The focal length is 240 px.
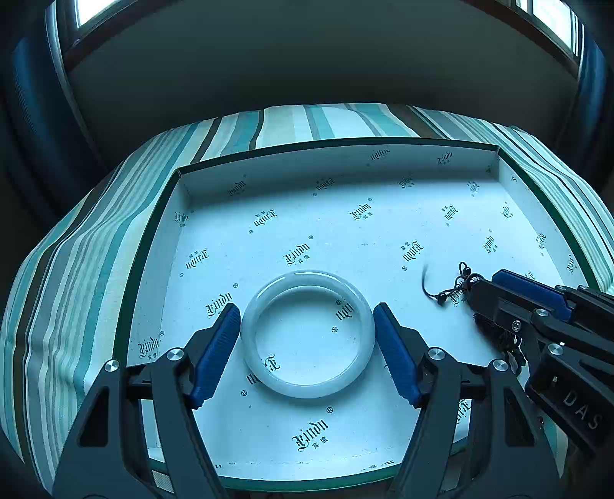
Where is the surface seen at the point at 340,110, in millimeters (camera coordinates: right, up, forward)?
(51, 209, 311)

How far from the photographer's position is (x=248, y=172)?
18.5cm

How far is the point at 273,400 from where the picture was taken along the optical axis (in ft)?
0.328

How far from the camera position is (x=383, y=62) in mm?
461

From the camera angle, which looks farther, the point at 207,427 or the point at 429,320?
the point at 429,320

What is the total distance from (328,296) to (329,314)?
0.036 feet

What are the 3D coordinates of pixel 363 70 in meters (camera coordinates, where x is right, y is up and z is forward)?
(0.150, 0.471, 0.483)

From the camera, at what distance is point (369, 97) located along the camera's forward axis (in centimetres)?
54.8

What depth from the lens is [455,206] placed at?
171 millimetres

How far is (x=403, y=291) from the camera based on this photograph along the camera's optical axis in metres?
0.131

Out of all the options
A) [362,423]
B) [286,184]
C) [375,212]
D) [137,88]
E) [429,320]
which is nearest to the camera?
[362,423]

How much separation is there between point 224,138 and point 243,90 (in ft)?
1.066

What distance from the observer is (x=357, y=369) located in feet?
0.336

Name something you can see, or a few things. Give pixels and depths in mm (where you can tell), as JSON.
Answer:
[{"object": "shallow white box lid", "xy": [345, 230], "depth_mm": 162}, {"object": "pale jade bangle", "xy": [308, 333]}]

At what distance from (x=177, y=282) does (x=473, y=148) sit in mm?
291

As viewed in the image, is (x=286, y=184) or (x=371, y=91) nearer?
(x=286, y=184)

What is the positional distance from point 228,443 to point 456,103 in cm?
89.0

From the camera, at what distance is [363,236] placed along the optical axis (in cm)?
15.9
